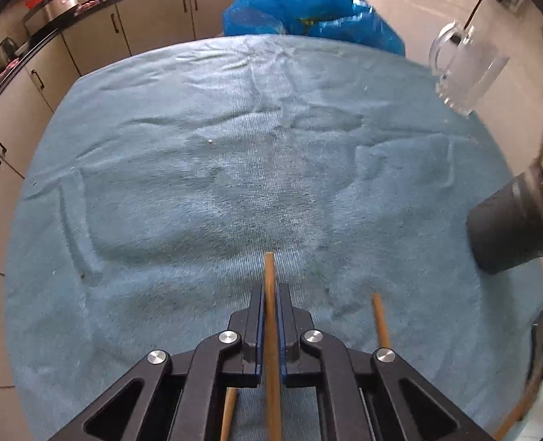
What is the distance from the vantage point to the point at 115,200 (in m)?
0.15

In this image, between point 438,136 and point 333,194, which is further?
point 438,136

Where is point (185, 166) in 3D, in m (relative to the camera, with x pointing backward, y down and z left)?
(-0.163, -0.041, 0.065)

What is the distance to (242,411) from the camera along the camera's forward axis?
0.333 ft

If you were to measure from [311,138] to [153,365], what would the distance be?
7.32 inches

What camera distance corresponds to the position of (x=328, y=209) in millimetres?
158

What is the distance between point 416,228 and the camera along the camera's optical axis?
0.16 meters

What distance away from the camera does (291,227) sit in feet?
0.49

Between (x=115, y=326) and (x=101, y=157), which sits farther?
(x=101, y=157)

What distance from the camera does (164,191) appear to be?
15.3cm

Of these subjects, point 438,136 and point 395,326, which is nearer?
point 395,326

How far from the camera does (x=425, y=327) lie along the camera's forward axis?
0.13m

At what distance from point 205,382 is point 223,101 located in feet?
0.70

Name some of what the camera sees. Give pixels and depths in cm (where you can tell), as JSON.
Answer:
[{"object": "blue towel", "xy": [234, 160], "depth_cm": 16.8}, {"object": "wooden chopstick", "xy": [271, 318]}]

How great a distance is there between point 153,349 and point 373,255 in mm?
157

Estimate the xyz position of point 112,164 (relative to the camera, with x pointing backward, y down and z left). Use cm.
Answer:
(-15.9, -5.0, 13.6)

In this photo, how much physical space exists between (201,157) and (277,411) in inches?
7.17

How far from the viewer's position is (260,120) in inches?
7.34
